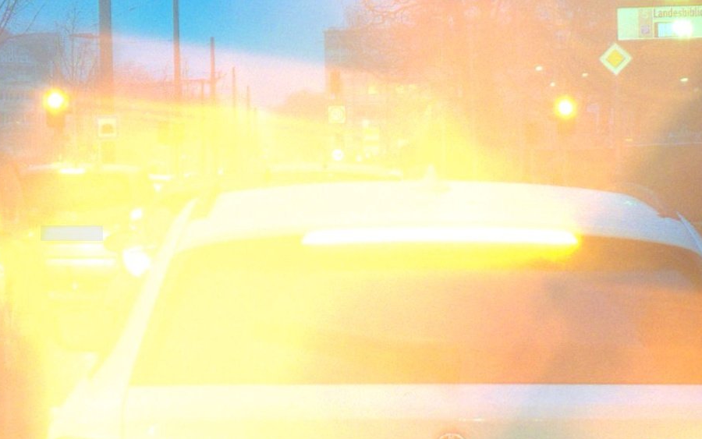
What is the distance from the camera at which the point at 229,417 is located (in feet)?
17.1

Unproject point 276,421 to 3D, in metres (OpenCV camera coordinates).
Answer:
(-0.14, 0.39, 5.19)

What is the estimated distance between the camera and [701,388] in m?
5.15

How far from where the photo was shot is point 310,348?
5204 mm

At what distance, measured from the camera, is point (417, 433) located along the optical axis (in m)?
5.18

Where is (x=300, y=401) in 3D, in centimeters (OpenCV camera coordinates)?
(-10, 35, 521)

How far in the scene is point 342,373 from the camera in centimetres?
522

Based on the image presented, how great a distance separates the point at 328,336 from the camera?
522 cm

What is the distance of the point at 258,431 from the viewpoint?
5.21 metres

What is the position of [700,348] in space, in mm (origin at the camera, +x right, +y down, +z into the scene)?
(672, 245, 5136)

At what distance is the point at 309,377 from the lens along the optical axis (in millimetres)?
5208

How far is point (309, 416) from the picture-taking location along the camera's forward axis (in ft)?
17.1
